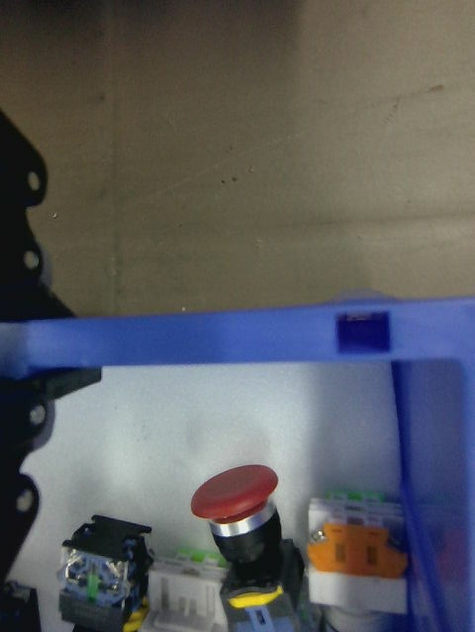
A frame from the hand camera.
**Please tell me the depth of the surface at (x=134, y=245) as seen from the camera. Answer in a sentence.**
It's 27.0 centimeters away.

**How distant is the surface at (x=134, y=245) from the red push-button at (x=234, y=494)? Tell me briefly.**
Just about 15.4 centimeters.

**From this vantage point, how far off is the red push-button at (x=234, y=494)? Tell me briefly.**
Maybe 19.0 centimeters.

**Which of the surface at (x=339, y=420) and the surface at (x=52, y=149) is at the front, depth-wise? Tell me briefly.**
Going with the surface at (x=339, y=420).

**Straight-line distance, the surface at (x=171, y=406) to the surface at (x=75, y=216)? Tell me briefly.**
Around 13.1 centimeters, point to point.

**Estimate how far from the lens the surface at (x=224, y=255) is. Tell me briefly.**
25.8 centimeters from the camera.

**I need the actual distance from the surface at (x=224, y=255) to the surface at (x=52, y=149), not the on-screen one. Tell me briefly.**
Roughly 13.0 centimeters in a straight line.

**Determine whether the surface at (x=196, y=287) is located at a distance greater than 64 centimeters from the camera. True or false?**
False.

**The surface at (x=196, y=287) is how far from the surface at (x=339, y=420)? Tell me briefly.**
Close to 10.7 centimeters.

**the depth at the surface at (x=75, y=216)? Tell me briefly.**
Roughly 27.9 centimeters.

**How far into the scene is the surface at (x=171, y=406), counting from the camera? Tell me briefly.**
24.7 centimeters or so.

